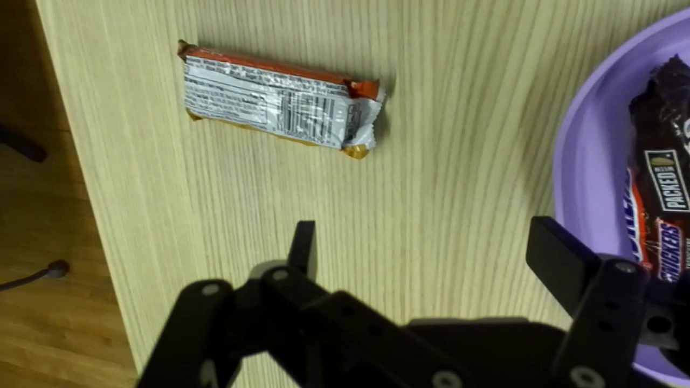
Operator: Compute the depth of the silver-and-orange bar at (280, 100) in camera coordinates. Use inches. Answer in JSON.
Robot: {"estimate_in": 8.3}
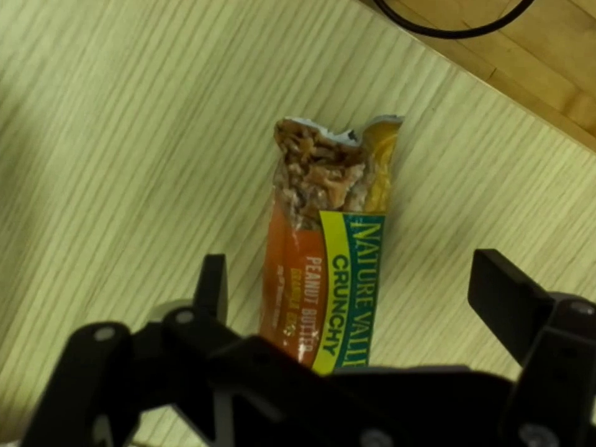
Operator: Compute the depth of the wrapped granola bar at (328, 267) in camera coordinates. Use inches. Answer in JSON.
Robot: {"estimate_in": 6.2}
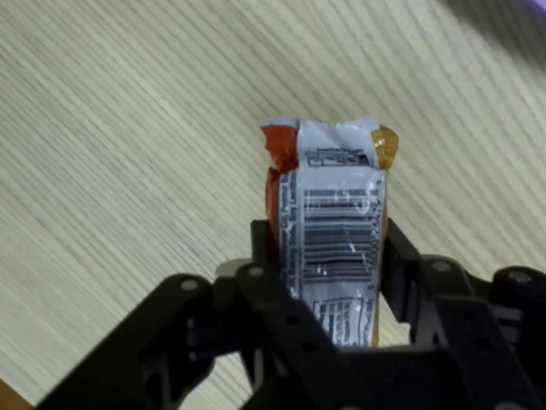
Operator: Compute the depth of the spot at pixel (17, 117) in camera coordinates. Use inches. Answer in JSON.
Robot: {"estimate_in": 8.3}
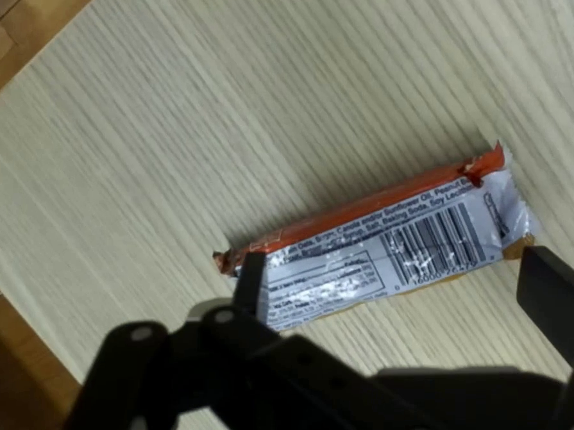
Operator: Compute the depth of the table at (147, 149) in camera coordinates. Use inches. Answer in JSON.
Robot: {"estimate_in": 8.1}
